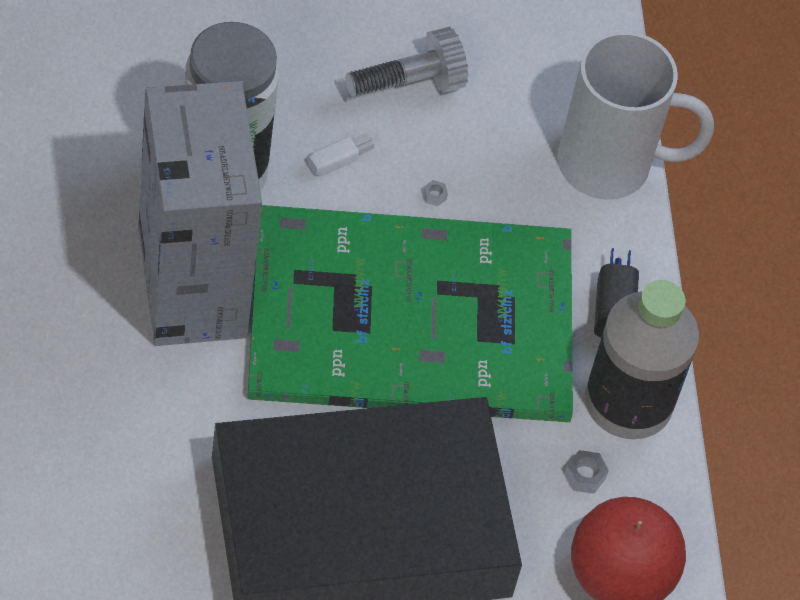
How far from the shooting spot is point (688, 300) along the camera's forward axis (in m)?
3.05

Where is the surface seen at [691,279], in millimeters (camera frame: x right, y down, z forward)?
(303, -21, 3068)

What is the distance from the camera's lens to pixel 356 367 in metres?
2.10

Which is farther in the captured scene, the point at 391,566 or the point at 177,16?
the point at 177,16

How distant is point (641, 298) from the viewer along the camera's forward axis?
2002mm

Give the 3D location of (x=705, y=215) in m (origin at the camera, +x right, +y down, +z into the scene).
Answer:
(0.322, -0.089, 3.112)

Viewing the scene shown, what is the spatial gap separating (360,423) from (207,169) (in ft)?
0.68

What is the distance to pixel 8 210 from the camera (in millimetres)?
2151

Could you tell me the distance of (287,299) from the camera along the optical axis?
2121 millimetres

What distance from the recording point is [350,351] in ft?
6.90

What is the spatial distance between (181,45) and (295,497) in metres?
0.42

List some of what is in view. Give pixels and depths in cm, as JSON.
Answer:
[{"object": "book", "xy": [411, 312], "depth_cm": 212.6}, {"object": "box", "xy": [367, 505], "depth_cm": 199.5}]

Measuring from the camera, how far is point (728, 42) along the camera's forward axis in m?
3.24

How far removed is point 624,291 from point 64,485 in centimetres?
42.7

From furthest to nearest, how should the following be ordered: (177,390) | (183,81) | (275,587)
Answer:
(183,81)
(177,390)
(275,587)

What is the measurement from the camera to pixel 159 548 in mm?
2019

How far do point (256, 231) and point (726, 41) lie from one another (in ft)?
4.41

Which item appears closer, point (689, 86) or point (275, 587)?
point (275, 587)
